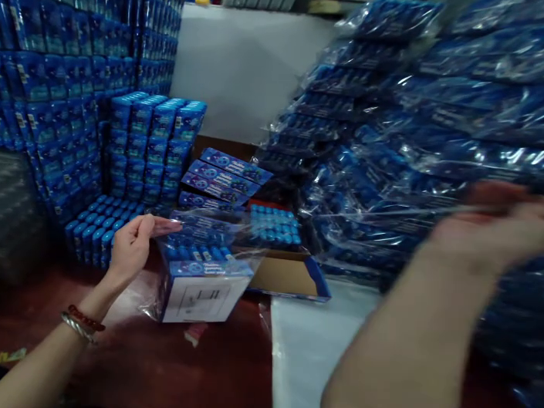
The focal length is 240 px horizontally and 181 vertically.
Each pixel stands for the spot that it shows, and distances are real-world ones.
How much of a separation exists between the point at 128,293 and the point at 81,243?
0.544ft

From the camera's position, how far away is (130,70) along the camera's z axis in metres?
0.425

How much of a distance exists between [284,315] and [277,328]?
5.4cm

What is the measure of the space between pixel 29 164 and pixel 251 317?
0.544 metres

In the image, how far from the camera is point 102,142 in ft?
1.317

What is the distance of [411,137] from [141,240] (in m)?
0.494

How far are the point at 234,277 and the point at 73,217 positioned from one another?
1.079 ft

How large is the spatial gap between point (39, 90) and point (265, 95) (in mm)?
756

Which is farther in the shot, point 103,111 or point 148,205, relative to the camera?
point 148,205

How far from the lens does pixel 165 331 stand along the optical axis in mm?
432

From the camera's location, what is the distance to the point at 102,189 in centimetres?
47.4

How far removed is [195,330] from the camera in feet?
1.498

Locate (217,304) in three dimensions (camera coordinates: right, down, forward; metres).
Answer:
(-0.086, 0.223, 0.433)

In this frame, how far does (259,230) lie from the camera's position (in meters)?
0.669

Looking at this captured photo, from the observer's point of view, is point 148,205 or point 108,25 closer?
point 108,25

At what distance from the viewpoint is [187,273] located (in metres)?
0.355

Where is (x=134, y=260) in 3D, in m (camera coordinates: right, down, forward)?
(-0.159, 0.098, 0.275)

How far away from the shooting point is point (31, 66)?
17.6cm

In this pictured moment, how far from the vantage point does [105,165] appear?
0.448 metres

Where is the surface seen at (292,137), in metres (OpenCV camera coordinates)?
(0.059, -0.260, 0.801)
